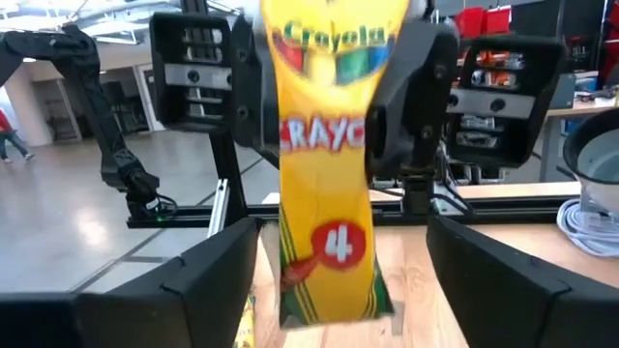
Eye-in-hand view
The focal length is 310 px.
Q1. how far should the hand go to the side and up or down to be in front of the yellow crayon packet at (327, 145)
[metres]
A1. Move the gripper 0.006 m left and 0.034 m up.

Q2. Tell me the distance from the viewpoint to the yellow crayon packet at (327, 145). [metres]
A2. About 0.082 m.

